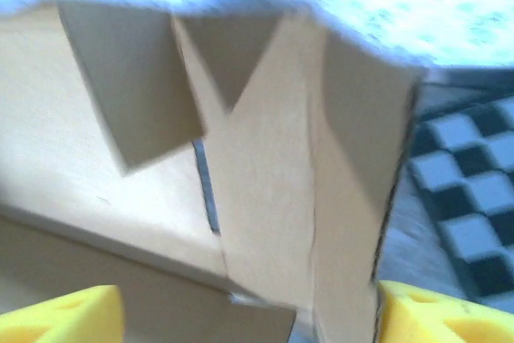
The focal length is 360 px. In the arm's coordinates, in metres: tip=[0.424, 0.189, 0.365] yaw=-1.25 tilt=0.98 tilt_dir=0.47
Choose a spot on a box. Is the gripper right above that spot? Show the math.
Box: pixel (305, 240)
Going straight down, the gripper lands at: (290, 332)
Error right in the picture ≈ 0.014 m
Error up in the picture ≈ 0.034 m
Picture right, in the arm's axes = (cos(yaw), sin(yaw)) = (cos(-1.25), sin(-1.25)) = (0.315, -0.949)
Picture up, in the arm's axes = (-sin(yaw), cos(yaw)) = (0.949, 0.315)
Move = error right × picture right + error up × picture up = 0.014 × (0.315, -0.949) + 0.034 × (0.949, 0.315) = (0.037, -0.003) m
New position = tip + move = (0.424, 0.189) + (0.037, -0.003) = (0.461, 0.186) m
Distance to move = √(0.037² + (-0.003)²) = 0.037 m
Lined up (within 0.02 m)? 0.037 ≥ 0.02, so no
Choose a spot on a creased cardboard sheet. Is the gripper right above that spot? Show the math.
Creased cardboard sheet: pixel (188, 333)
Going straight down, the gripper lands at: (290, 332)
Error right in the picture ≈ -0.056 m
Error up in the picture ≈ 0.002 m
Picture right, in the arm's axes = (cos(yaw), sin(yaw)) = (cos(-1.25), sin(-1.25)) = (0.315, -0.949)
Picture up, in the arm's axes = (-sin(yaw), cos(yaw)) = (0.949, 0.315)
Move = error right × picture right + error up × picture up = -0.056 × (0.315, -0.949) + 0.002 × (0.949, 0.315) = (-0.016, 0.054) m
New position = tip + move = (0.424, 0.189) + (-0.016, 0.054) = (0.408, 0.243) m
Distance to move = √((-0.016)² + 0.054²) = 0.056 m
Lined up (within 0.02 m)? 0.056 ≥ 0.02, so no
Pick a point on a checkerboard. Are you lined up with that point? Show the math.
Checkerboard: pixel (470, 163)
Going straight down, the gripper lands at: (290, 332)
Error right in the picture ≈ 0.193 m
Error up in the picture ≈ 0.179 m
Picture right, in the arm's axes = (cos(yaw), sin(yaw)) = (cos(-1.25), sin(-1.25)) = (0.315, -0.949)
Picture up, in the arm's axes = (-sin(yaw), cos(yaw)) = (0.949, 0.315)
Move = error right × picture right + error up × picture up = 0.193 × (0.315, -0.949) + 0.179 × (0.949, 0.315) = (0.231, -0.127) m
New position = tip + move = (0.424, 0.189) + (0.231, -0.127) = (0.655, 0.062) m
Distance to move = √(0.231² + (-0.127)²) = 0.264 m
Lined up (within 0.02 m)? 0.264 ≥ 0.02, so no
